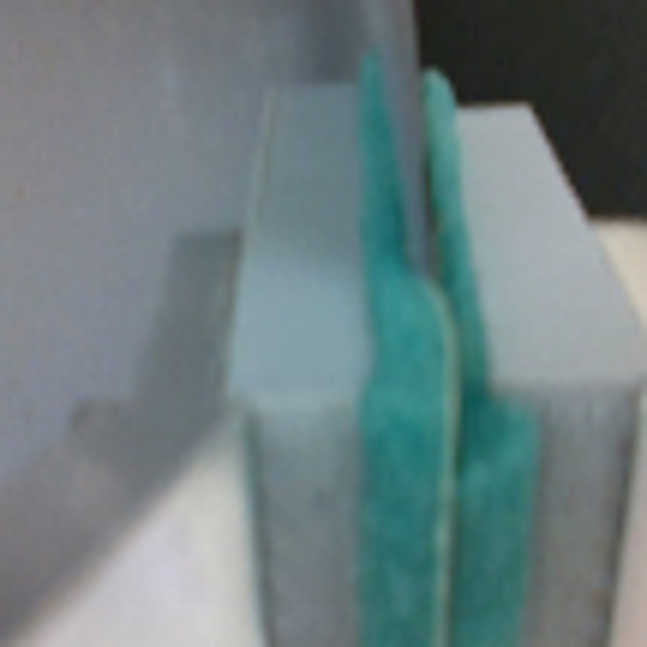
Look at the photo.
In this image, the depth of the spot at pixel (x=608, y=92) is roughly 17 centimeters.
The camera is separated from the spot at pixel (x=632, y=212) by 18 centimeters.
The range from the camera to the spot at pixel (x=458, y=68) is 17 centimeters.
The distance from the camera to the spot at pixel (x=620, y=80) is 17 centimeters.
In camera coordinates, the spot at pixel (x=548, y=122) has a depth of 17 centimeters.
